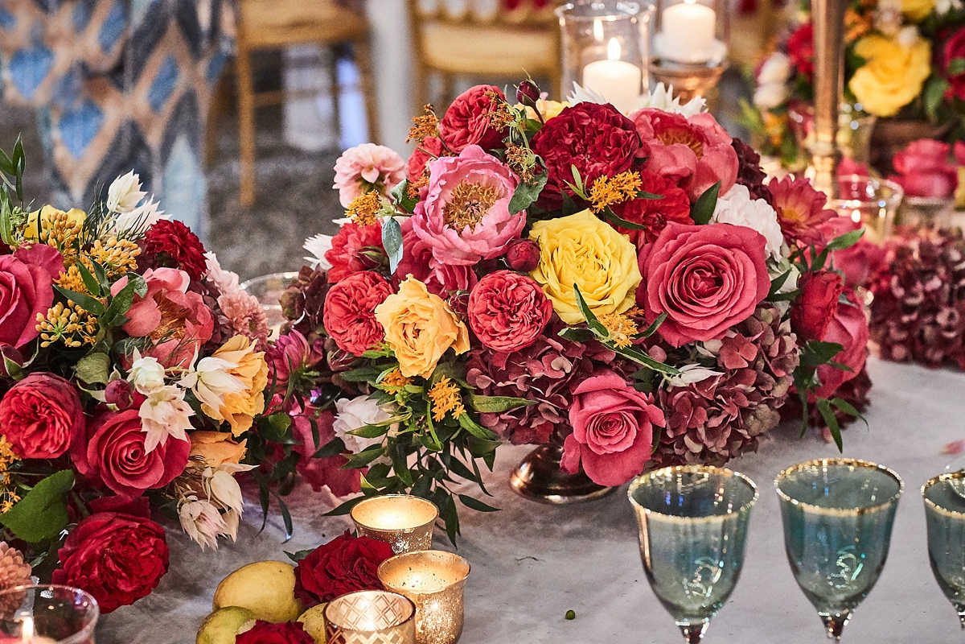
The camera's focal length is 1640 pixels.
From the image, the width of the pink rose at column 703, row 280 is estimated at 0.1 metres.
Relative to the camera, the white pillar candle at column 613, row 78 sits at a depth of 1.7 metres.
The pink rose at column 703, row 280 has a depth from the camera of 1.2 metres.
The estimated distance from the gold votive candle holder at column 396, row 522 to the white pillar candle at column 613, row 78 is 0.6 metres.
